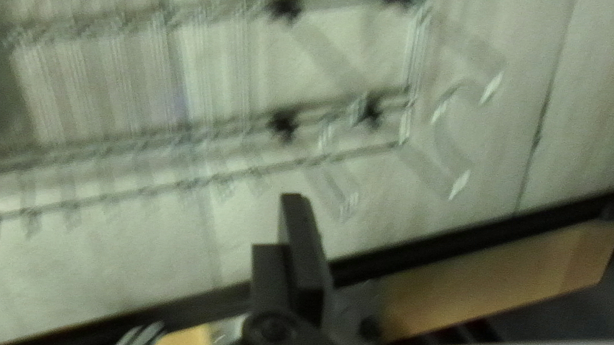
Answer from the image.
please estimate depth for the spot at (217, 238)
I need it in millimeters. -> 494
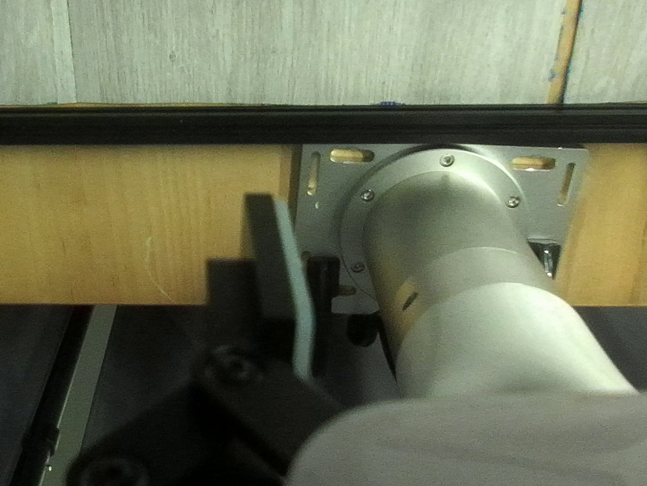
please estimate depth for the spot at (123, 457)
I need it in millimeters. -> 96
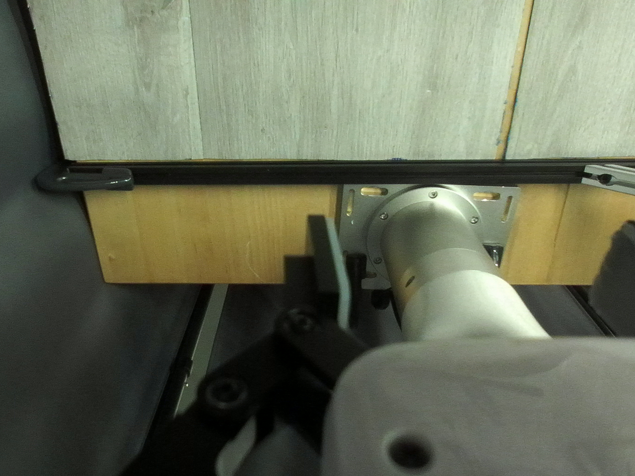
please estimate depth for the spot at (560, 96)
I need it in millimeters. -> 478
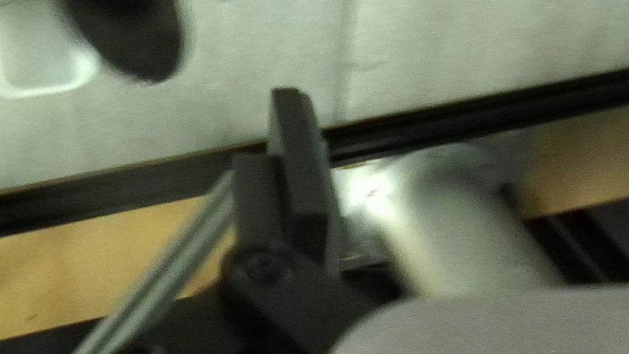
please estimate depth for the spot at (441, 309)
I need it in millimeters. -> 86
